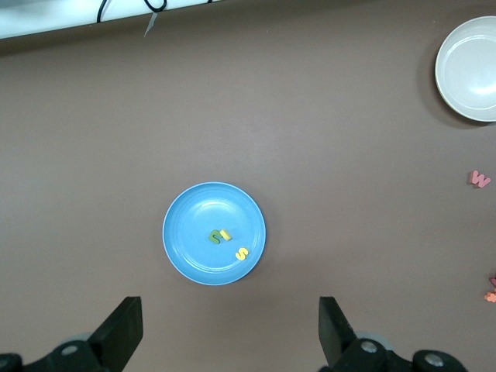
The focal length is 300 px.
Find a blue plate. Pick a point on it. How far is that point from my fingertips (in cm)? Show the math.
Where the fingertips would meet: at (231, 302), depth ≈ 16.4 cm
Blue plate: at (209, 207), depth ≈ 59.1 cm
Ahead = object depth - fingertip depth = 59.1 - 16.4 = 42.7 cm
Right of the fingertips ≈ -7.0 cm
Down from the fingertips ≈ -2.7 cm
Total distance = sqrt(ahead^2 + right^2 + down^2) = sqrt(42.7^2 + (-7.0)^2 + (-2.7)^2) = 43.4 cm
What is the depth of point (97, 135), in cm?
60.8
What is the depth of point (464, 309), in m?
0.576
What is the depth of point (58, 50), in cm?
61.3
